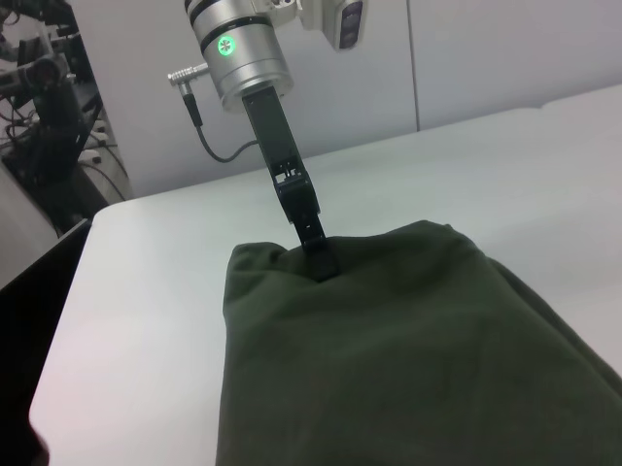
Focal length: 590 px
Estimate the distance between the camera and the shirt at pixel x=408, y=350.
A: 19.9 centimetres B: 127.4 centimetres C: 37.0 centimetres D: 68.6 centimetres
C: 37.0 centimetres
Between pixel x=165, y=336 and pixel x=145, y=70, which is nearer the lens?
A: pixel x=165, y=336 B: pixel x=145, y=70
A: pixel x=165, y=336
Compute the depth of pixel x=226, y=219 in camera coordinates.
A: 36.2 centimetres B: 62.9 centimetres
B: 62.9 centimetres
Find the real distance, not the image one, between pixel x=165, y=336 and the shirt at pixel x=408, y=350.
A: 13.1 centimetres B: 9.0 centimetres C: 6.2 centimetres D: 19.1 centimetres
D: 19.1 centimetres
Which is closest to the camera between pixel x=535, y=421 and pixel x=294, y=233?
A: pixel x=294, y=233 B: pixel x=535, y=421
B: pixel x=535, y=421
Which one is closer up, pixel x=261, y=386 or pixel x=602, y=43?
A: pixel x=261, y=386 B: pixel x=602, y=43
A: pixel x=261, y=386
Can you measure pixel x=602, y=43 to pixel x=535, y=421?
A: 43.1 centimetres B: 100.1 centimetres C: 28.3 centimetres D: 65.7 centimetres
D: 65.7 centimetres
